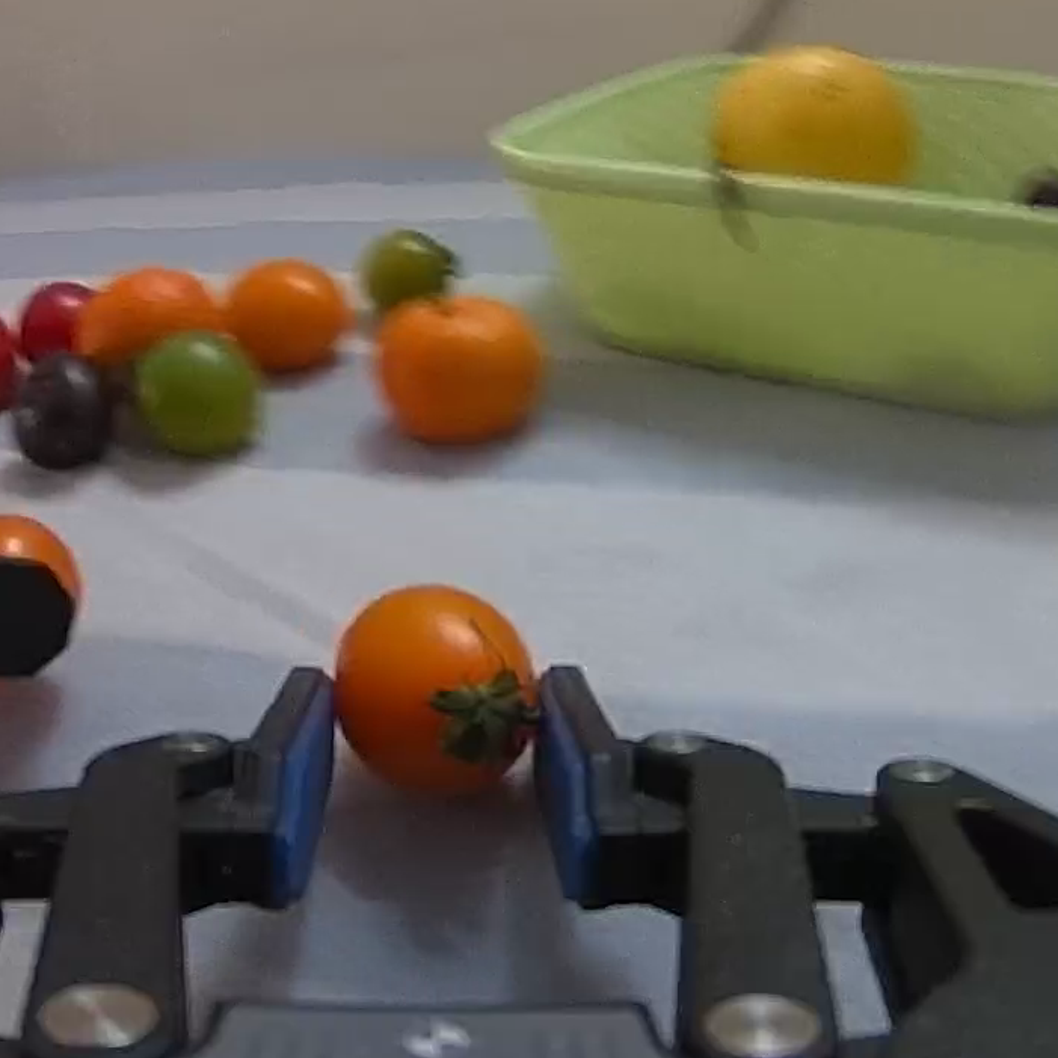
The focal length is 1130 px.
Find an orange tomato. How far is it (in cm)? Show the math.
Position in the image: (433, 669)
Edge pixels: (435, 586), (435, 793)
Span in the image = 793 − 586 = 207 px
Physical span ≈ 2.7 cm
Depth = focal length × physical span ÷ span in the image = 1130 × 2.7 ÷ 207 = 14.7 cm
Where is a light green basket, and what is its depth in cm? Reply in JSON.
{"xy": [936, 293], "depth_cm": 24.0}
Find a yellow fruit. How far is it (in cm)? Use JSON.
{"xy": [802, 110], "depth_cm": 31.8}
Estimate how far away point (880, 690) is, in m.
0.18
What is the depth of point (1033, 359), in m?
0.24
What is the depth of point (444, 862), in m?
0.16
